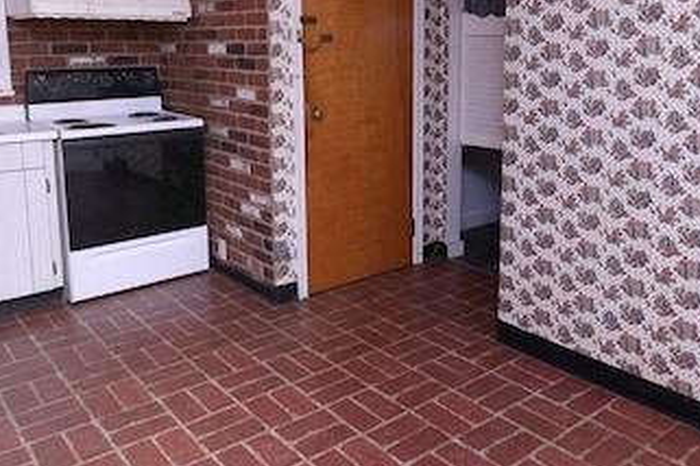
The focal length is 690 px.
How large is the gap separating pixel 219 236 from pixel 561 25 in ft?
8.12

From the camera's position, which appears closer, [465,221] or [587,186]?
[587,186]

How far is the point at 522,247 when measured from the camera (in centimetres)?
318

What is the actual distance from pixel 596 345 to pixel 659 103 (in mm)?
1067

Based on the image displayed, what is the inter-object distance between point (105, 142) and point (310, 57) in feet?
3.95

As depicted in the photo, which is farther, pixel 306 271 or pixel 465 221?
pixel 465 221

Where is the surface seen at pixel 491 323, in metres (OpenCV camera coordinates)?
(0.75, 0.47, 3.58)

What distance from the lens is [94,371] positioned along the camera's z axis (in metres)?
3.24

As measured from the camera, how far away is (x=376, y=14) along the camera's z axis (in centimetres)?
396

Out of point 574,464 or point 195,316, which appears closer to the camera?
point 574,464

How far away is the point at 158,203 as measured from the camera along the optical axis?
4163 mm

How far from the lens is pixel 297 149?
383 cm

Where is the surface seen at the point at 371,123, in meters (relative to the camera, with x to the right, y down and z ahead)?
(0.14, -0.67, 4.10)

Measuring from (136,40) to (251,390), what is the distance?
256 cm

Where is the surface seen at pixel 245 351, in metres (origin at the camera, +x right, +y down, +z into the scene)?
(-0.48, 0.55, 3.39)

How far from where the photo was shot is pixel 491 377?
9.96 ft

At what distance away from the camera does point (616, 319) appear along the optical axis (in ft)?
9.19

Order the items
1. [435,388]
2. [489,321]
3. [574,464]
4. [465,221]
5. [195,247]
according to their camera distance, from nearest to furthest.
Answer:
[574,464] < [435,388] < [489,321] < [195,247] < [465,221]

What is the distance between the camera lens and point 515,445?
2539 millimetres

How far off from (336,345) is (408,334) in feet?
1.21

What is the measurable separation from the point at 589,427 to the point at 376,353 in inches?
41.9

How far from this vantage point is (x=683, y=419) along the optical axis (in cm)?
262

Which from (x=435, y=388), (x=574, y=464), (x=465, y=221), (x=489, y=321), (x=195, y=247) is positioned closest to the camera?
(x=574, y=464)
